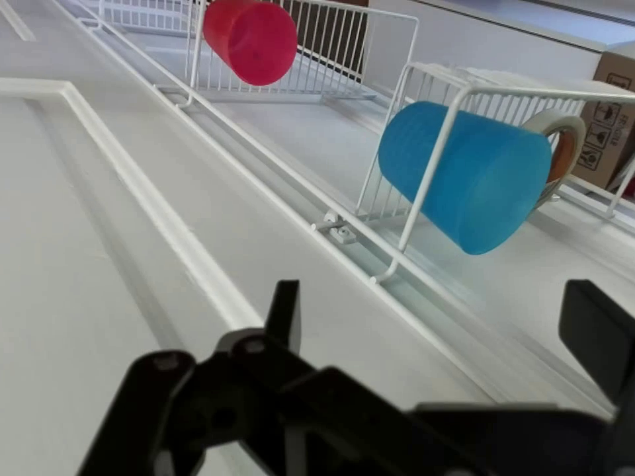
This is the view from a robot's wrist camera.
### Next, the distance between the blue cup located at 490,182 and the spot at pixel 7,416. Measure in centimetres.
Roughly 23.7 centimetres in a straight line.

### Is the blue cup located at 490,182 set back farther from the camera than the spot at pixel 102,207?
No.

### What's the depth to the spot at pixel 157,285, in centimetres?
Close to 26.3 centimetres.

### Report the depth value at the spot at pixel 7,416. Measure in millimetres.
Its depth is about 184 millimetres.

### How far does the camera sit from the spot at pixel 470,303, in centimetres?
Roughly 28.9 centimetres from the viewpoint.

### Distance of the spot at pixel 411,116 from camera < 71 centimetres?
Yes.

